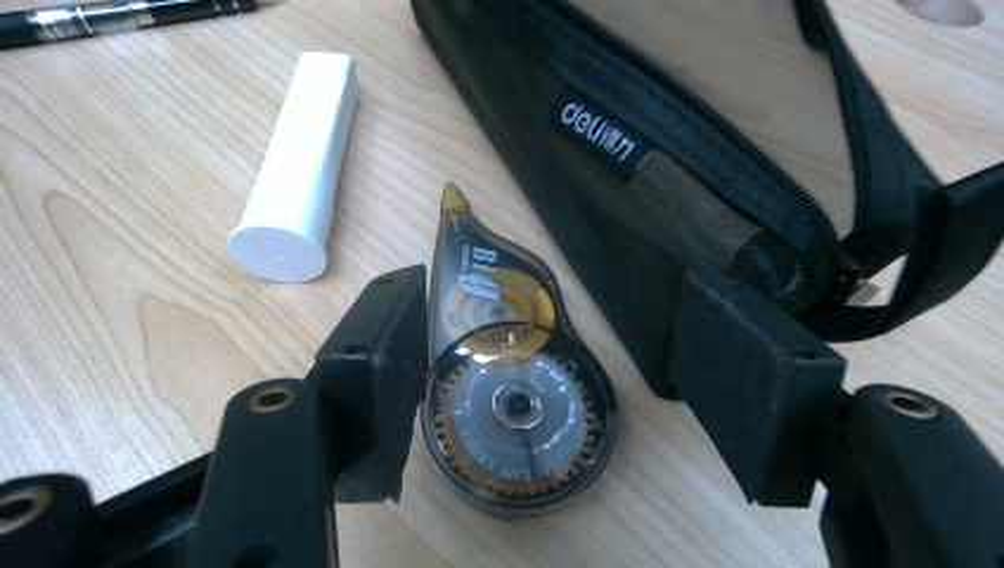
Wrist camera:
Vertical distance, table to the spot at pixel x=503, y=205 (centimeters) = 0.0
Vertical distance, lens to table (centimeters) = 13.7
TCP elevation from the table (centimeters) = 4.0
